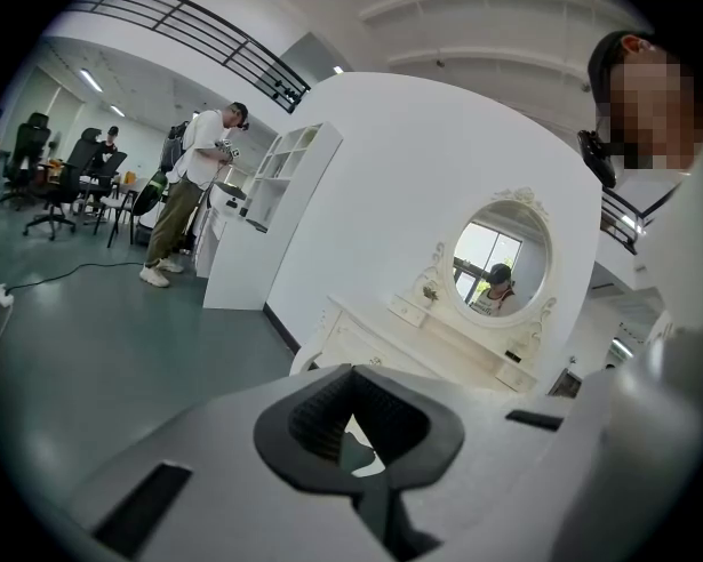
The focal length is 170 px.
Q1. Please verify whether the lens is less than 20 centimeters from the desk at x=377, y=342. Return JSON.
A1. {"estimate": false}

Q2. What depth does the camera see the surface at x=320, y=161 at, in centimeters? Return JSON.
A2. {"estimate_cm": 139.7}

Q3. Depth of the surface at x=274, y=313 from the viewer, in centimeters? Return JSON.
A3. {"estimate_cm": 154.4}

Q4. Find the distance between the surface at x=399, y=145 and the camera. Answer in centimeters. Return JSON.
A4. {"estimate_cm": 104.7}

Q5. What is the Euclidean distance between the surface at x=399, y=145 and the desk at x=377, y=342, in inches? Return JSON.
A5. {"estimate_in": 52.2}

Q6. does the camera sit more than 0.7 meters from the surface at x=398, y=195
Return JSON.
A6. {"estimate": true}

